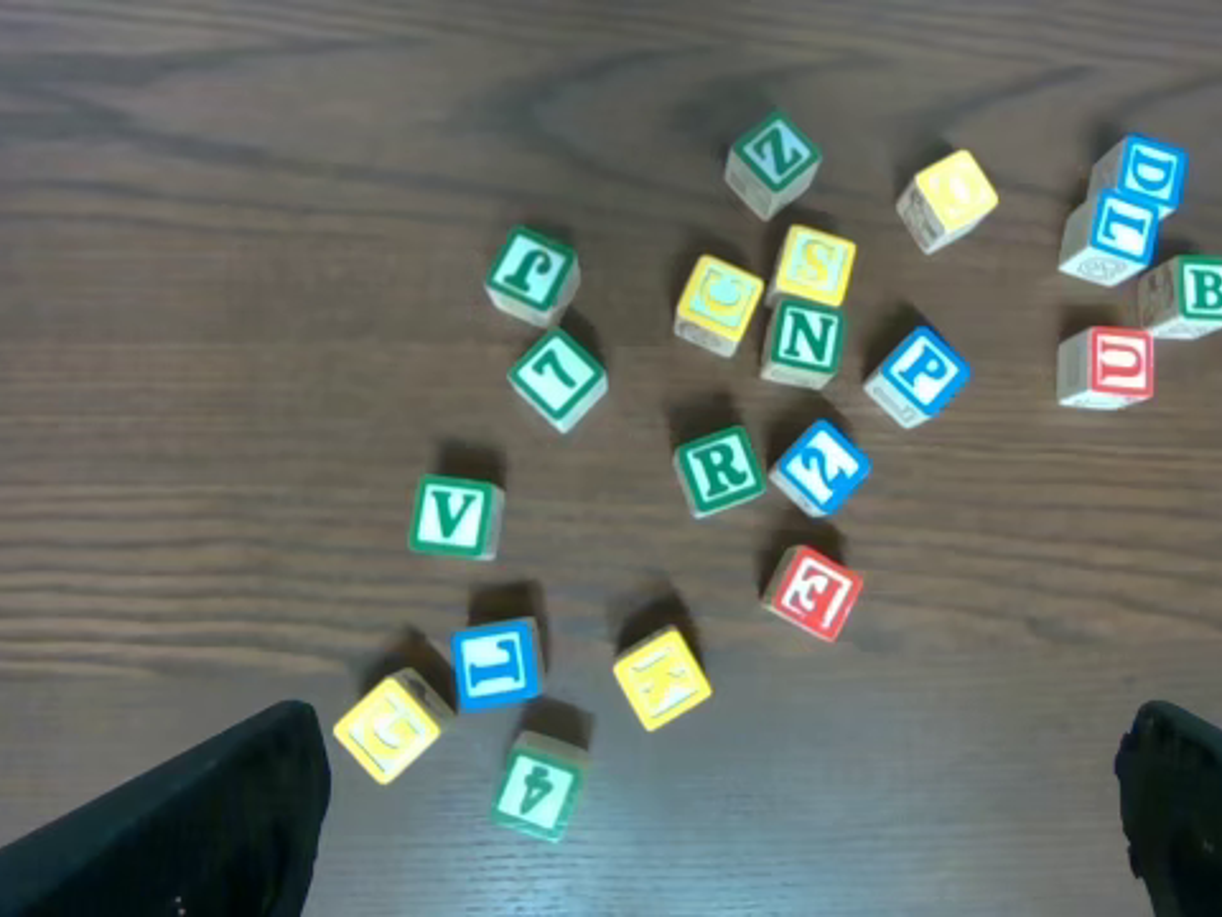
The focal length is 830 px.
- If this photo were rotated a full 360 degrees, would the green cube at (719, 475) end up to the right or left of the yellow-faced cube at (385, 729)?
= right
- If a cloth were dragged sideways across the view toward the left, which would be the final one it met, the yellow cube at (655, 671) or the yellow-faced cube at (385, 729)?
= the yellow-faced cube
